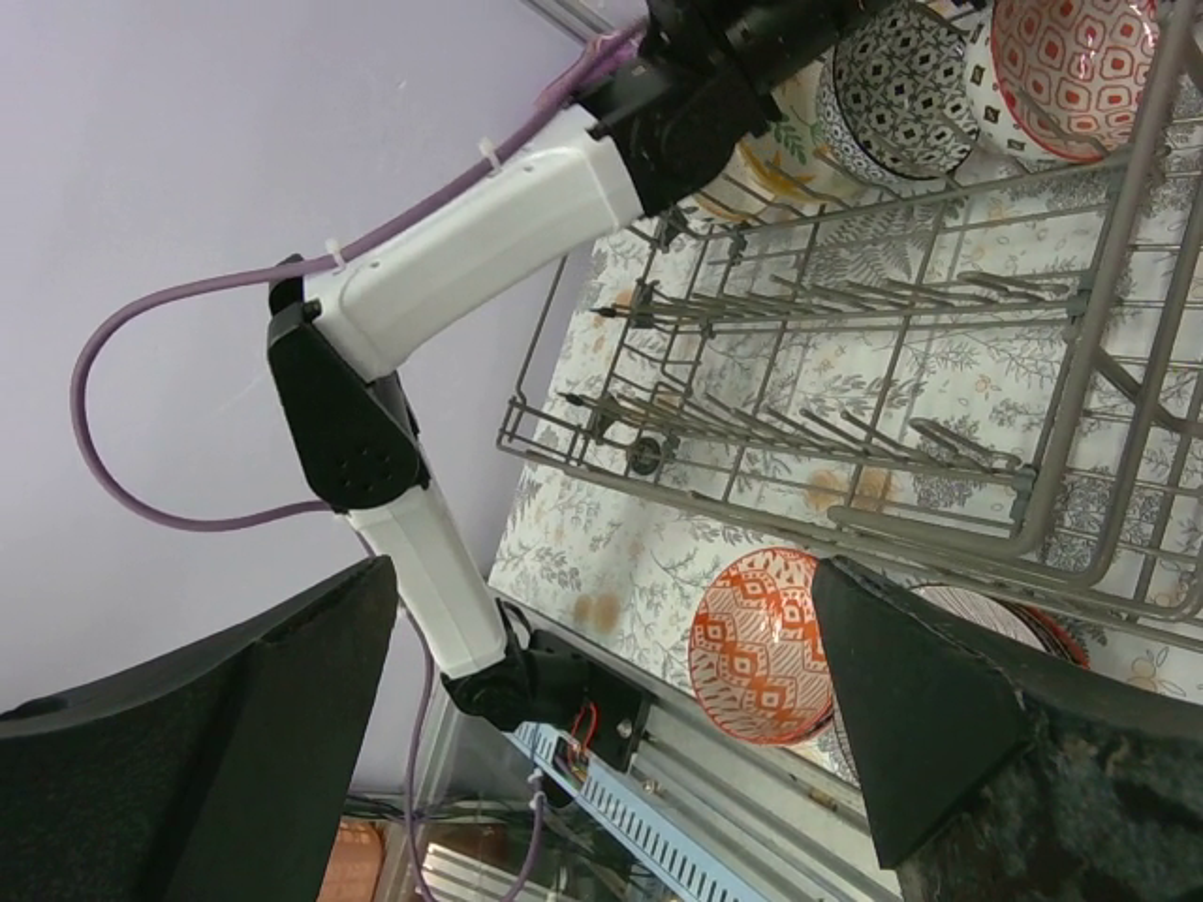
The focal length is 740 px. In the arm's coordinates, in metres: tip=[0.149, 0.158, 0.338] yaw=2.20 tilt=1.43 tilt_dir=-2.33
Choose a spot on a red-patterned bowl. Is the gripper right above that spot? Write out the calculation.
Red-patterned bowl: pixel (758, 662)
Spot straight below the gripper: (1195, 707)
Offset right in the picture ~ -0.224 m
Offset up in the picture ~ 0.052 m
Picture right, in the arm's axes = (cos(yaw), sin(yaw)) = (cos(2.20), sin(2.20)) = (-0.589, 0.808)
Picture up, in the arm's axes = (-sin(yaw), cos(yaw)) = (-0.808, -0.589)
Move = offset right * picture right + offset up * picture up = -0.224 * (-0.589, 0.808) + 0.052 * (-0.808, -0.589) = (0.090, -0.212) m
New position = tip + move = (0.149, 0.158) + (0.090, -0.212) = (0.239, -0.054) m
Distance to move = sqrt(0.090**2 + (-0.212)**2) = 0.230 m
Lined up (within 0.02 m)? 0.230 >= 0.02, so no
